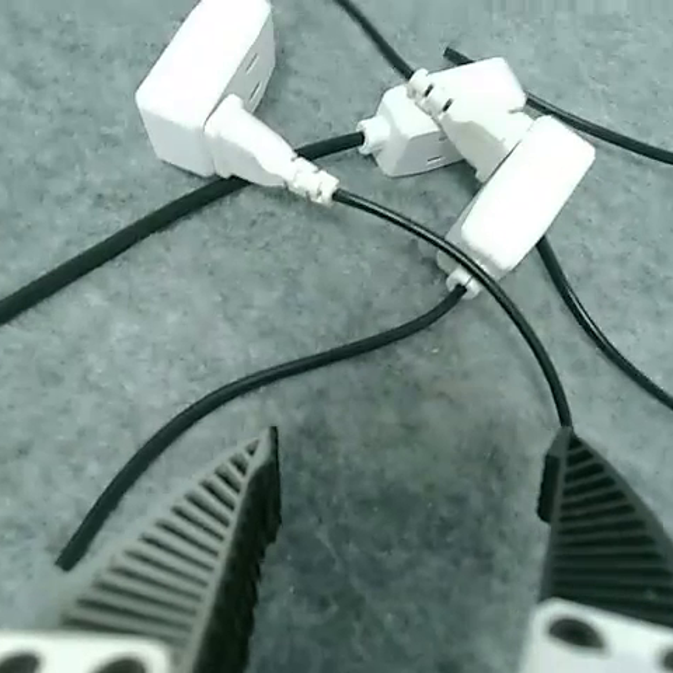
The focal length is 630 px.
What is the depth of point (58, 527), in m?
0.145
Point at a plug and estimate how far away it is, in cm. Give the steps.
Pixel: (258, 152)
Edge pixels: (209, 119), (300, 195)
Size in pixels = √((300 − 209)² + (195 − 119)²) = 119 px
Physical size ≈ 3.2 cm
Distance = focal length × physical size / size in pixels = 630 × 3.2 / 119 = 16.9 cm
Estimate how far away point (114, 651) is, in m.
0.071
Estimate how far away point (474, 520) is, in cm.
17.4
